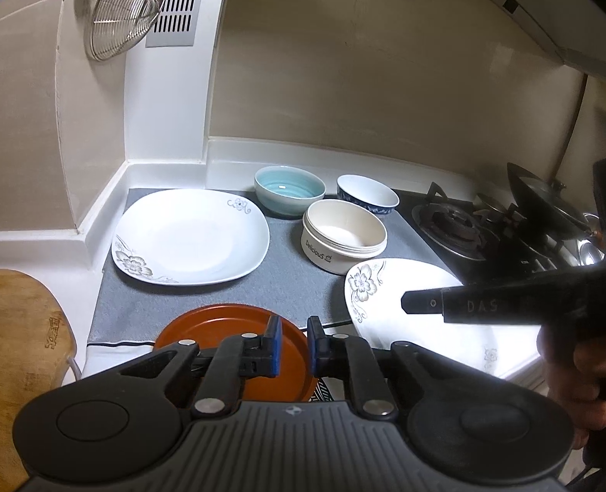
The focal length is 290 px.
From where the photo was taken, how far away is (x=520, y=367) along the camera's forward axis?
0.283m

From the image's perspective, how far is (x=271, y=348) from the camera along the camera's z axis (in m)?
0.105

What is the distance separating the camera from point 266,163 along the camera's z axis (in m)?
0.663

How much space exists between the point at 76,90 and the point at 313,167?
0.567 meters

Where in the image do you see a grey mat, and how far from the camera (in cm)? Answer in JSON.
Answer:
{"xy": [285, 281], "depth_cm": 36.4}

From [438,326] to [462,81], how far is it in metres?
0.718

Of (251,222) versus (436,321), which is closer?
(436,321)

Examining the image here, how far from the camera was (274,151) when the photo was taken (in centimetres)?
65.2

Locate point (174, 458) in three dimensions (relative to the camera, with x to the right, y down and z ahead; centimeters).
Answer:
(-2.4, 4.0, 3.9)

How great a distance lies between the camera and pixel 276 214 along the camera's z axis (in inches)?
18.95

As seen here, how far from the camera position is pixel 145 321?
10.47 inches

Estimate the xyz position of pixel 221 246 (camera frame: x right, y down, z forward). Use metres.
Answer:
(-0.112, 0.000, 0.383)

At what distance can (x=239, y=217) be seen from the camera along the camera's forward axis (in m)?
0.427

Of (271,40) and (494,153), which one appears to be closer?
(271,40)

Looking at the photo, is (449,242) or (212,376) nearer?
(212,376)

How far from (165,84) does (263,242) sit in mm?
321

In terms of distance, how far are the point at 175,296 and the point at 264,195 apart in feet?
0.715

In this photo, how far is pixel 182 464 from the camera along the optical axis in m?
0.038
